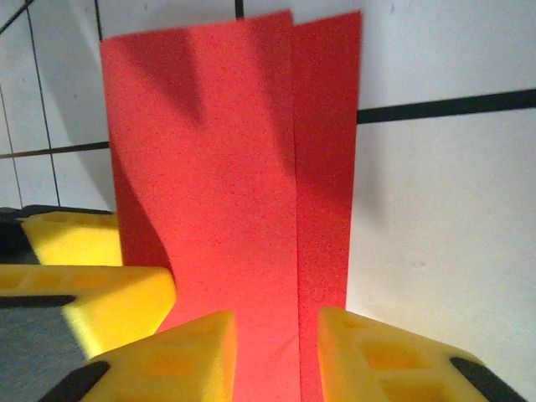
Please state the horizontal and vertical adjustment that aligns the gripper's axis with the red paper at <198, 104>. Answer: 2.6 cm left / 5.3 cm up
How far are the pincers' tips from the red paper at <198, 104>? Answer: 7.6 cm
